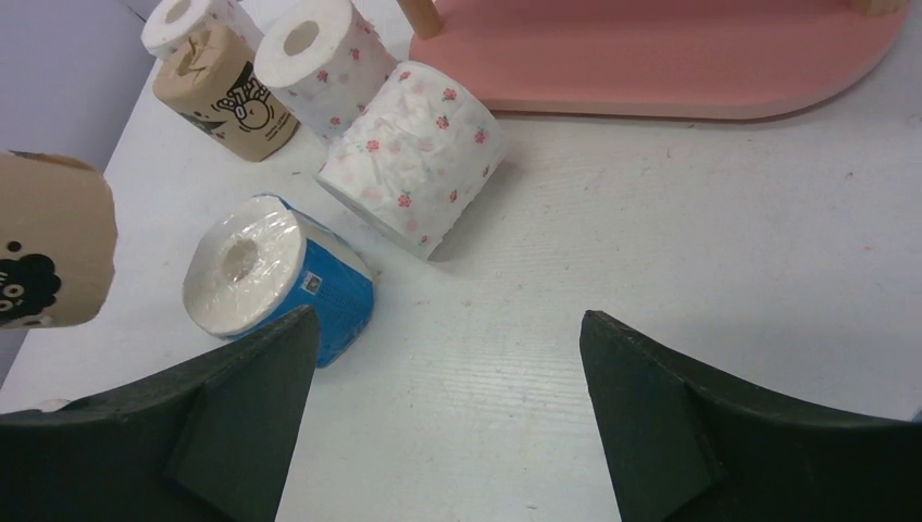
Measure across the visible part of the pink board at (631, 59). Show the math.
Actual size ≈ 36.8 cm
Edges: (413, 59), (880, 59)
Size in the image = 880 − 413 = 467 px
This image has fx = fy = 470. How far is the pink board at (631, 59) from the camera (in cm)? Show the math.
Distance = focal length × actual size ÷ size in the image = 470 × 36.8 ÷ 467 = 37.0 cm
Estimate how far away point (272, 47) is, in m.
0.430
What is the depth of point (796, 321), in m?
0.282
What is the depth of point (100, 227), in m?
0.289
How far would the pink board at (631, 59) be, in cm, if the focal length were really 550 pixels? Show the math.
Distance = focal length × actual size ÷ size in the image = 550 × 36.8 ÷ 467 = 43.3 cm
